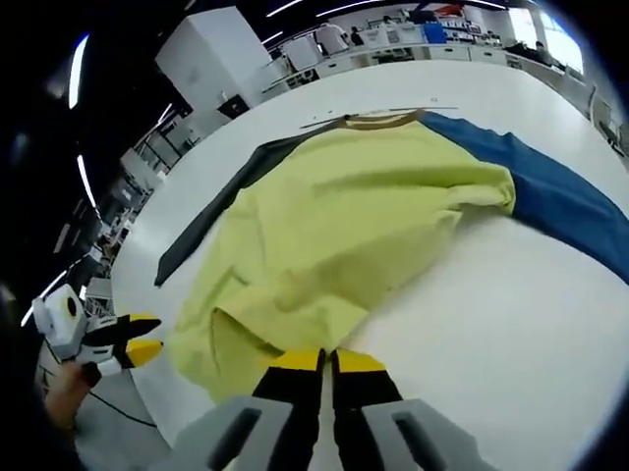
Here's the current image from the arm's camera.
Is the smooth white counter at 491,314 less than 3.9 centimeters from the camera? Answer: No.
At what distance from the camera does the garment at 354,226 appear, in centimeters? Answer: 16.1 centimeters.
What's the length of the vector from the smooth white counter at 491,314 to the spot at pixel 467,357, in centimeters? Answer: 3.1 centimeters.
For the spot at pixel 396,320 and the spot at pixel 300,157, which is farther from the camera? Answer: The spot at pixel 300,157.
